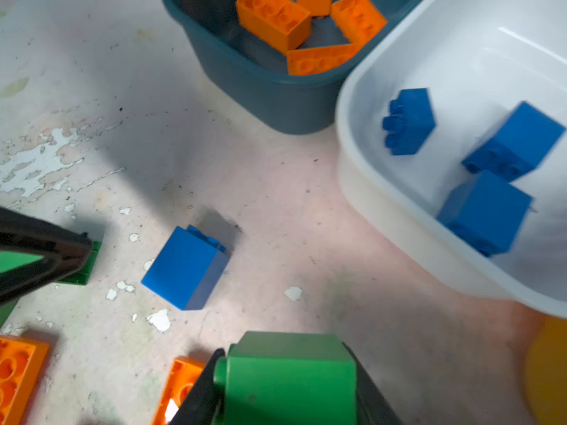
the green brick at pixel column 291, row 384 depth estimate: 64 mm
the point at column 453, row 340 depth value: 155 mm
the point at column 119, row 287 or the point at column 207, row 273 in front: the point at column 207, row 273
